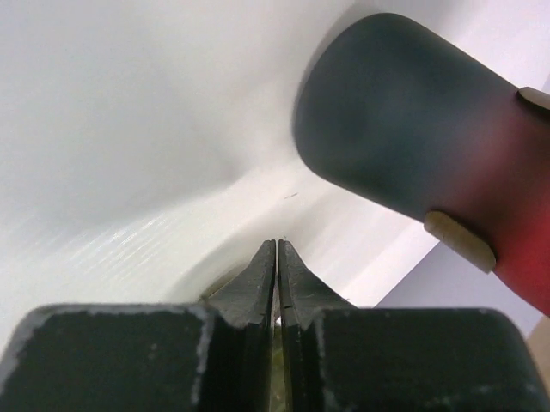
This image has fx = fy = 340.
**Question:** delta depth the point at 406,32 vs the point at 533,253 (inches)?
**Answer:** About 1.5 inches

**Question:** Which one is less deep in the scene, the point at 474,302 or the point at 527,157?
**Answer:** The point at 527,157

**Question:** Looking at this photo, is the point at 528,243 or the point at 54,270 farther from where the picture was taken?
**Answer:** The point at 54,270

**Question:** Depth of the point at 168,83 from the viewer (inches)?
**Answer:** About 4.4 inches

